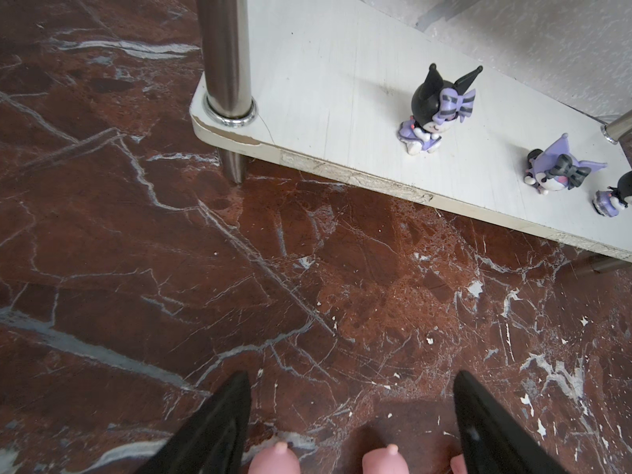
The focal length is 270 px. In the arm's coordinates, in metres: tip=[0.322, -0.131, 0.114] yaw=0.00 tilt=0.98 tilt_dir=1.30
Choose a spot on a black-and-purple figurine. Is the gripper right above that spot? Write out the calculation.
Black-and-purple figurine: pixel (555, 172)
Spot straight below the gripper: (297, 385)
Offset right in the image ~ 0.185 m
Offset up in the image ~ 0.146 m
Image right, in the arm's axes = (cos(yaw), sin(yaw)) = (cos(0.00), sin(0.00)) = (1.000, 0.000)
Image up, in the arm's axes = (-sin(yaw), cos(yaw)) = (0.000, 1.000)
Move = offset right * image right + offset up * image up = 0.185 * (1.000, 0.000) + 0.146 * (0.000, 1.000) = (0.185, 0.146) m
Target = tip + move = (0.322, -0.131) + (0.185, 0.146) = (0.507, 0.015) m
Distance to move = sqrt(0.185**2 + 0.146**2) = 0.236 m
Lined up (within 0.02 m)? 0.236 >= 0.02, so no
